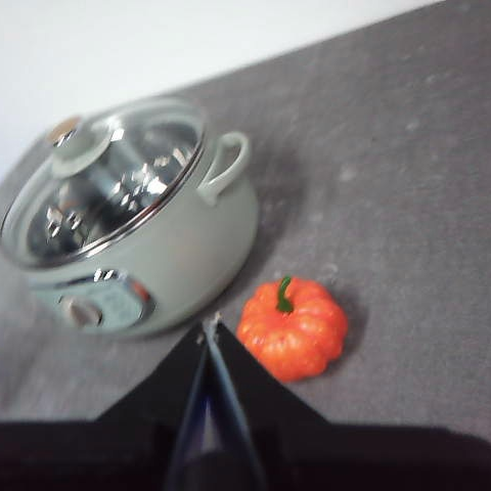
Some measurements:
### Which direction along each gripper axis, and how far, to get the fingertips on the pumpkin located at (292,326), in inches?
2 inches to the right, 4 inches down, 7 inches forward.

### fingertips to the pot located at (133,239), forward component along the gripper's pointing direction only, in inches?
Roughly 9 inches.

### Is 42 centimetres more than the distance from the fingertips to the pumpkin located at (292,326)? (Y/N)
Y.

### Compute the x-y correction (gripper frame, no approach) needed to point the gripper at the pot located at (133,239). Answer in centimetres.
6 centimetres to the left, 6 centimetres down.

